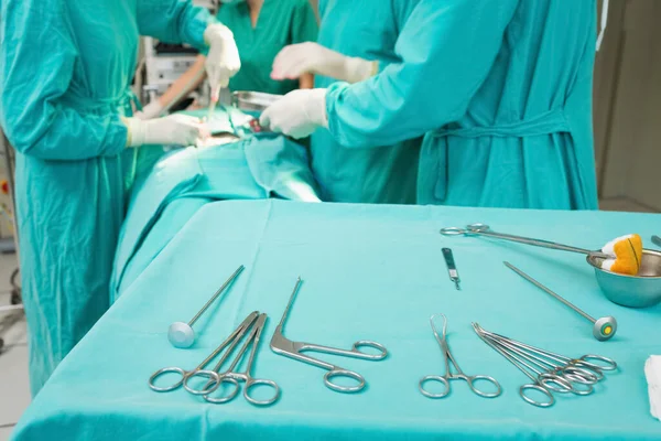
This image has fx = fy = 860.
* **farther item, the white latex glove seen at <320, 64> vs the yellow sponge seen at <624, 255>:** the white latex glove
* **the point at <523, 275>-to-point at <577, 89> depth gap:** 37.2 centimetres
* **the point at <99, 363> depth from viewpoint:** 94.9 centimetres
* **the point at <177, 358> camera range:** 96.2 centimetres
